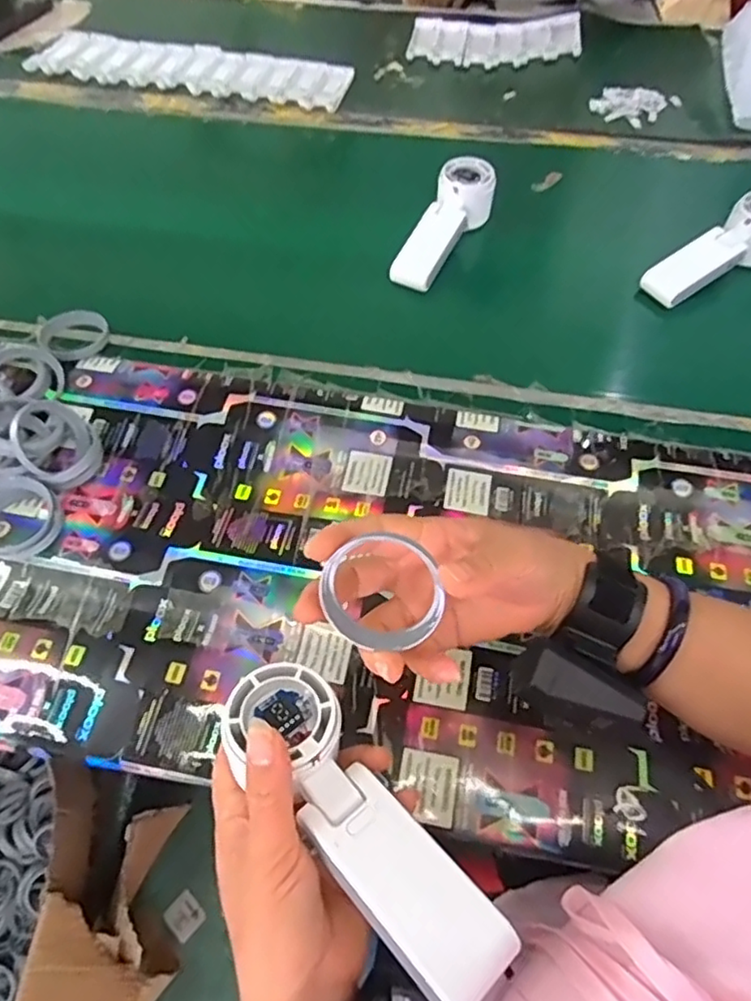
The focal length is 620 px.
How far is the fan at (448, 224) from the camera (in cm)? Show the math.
Endpoints: (484, 159), (414, 291)
Physical size ~ 15.5 cm
Apparent size = sqrt((484 - 414)**2 + (291 - 159)**2) = 149 px
Depth = focal length * physical size / apparent size = 620 * 15.5 / 149 = 64.5 cm
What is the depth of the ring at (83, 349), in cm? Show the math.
Endpoints: (36, 335), (108, 335)
Physical size ~ 6.6 cm
Apparent size = 108 - 36 = 72 px
Depth = focal length * physical size / apparent size = 620 * 6.6 / 72 = 56.8 cm
